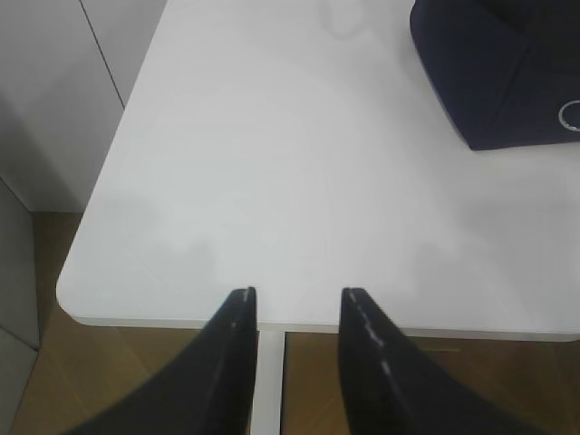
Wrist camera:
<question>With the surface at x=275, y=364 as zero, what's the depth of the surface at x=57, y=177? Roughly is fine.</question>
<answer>0.16 m</answer>
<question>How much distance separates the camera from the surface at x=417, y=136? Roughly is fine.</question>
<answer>0.45 m</answer>
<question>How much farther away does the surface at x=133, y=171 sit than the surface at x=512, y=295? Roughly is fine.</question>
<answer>0.08 m</answer>
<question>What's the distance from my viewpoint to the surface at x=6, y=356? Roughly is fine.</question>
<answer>0.99 m</answer>
